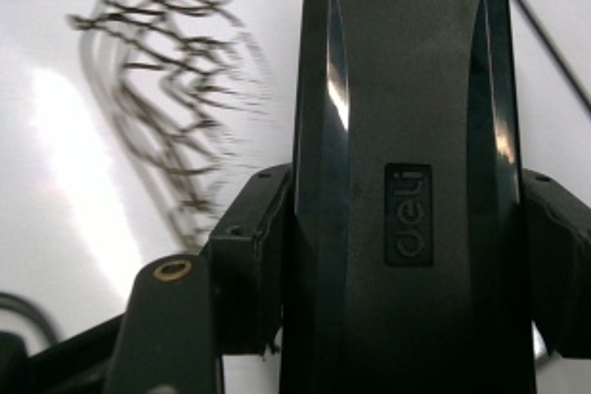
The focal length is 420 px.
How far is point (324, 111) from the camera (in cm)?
8.0
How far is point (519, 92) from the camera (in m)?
0.128
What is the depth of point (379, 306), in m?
0.072
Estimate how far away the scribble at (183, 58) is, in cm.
11.6
